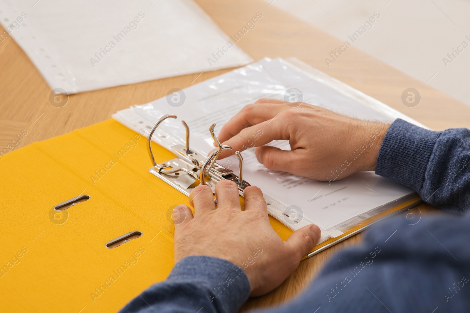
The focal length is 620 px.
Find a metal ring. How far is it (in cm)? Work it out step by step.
Pixel: (152, 133)
Endpoints: (150, 158), (164, 115)
Size in pixels = sqrt((164 - 150)^2 + (158 - 115)^2) = 45 px
Real size ≈ 4.6 cm
Distance = focal length * real size / size in pixels = 620 * 4.6 / 45 = 63.4 cm
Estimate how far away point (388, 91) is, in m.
0.82
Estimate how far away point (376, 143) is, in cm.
62.9
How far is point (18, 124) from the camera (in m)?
0.71
